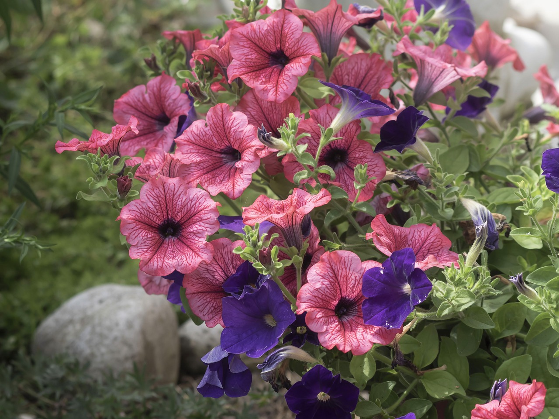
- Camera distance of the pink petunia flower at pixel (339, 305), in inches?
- ~21.6 inches
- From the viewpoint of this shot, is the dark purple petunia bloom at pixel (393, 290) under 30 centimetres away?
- no
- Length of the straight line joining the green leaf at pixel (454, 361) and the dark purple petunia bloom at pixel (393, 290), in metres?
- ~0.099 metres
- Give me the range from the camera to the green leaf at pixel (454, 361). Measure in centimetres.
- ~58.5 centimetres
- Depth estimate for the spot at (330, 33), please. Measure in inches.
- ~24.6 inches
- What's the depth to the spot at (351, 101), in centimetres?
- ~56.5 centimetres
